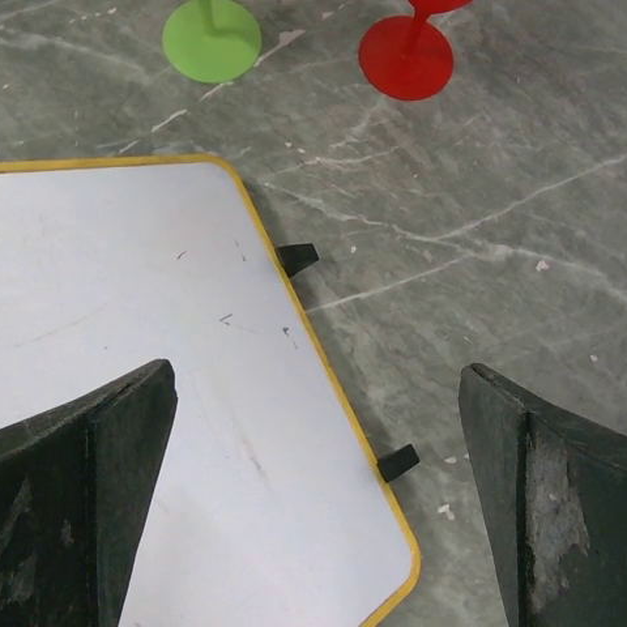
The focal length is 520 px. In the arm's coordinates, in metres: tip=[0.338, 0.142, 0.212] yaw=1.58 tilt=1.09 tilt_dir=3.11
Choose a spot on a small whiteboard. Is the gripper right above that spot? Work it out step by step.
Small whiteboard: pixel (60, 274)
Where the gripper would land: (309, 392)
Gap right in the image ≈ -0.128 m
Gap up in the image ≈ 0.053 m
Image right, in the arm's axes = (cos(yaw), sin(yaw)) = (cos(1.58), sin(1.58)) = (-0.009, 1.000)
Image up, in the arm's axes = (-sin(yaw), cos(yaw)) = (-1.000, -0.009)
Move = gap right × image right + gap up × image up = -0.128 × (-0.009, 1.000) + 0.053 × (-1.000, -0.009) = (-0.052, -0.128) m
New position = tip + move = (0.338, 0.142) + (-0.052, -0.128) = (0.286, 0.014) m
Distance to move = √((-0.052)² + (-0.128)²) = 0.138 m
Lined up (within 0.02 m)? 0.138 ≥ 0.02, so no
